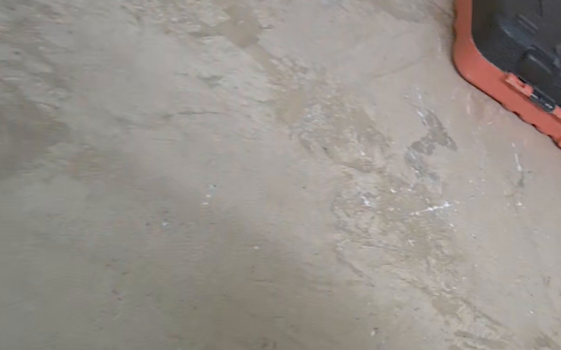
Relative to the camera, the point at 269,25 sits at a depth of 12.1 in.
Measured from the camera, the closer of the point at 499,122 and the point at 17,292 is the point at 17,292.
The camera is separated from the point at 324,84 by 11.9 in.
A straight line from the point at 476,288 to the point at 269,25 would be 7.7 in long.
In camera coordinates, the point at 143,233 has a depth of 8.5 in.
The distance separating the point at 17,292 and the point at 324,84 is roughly 7.4 in.
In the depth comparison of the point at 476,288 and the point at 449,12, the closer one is the point at 476,288.
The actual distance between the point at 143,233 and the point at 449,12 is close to 12.4 in.
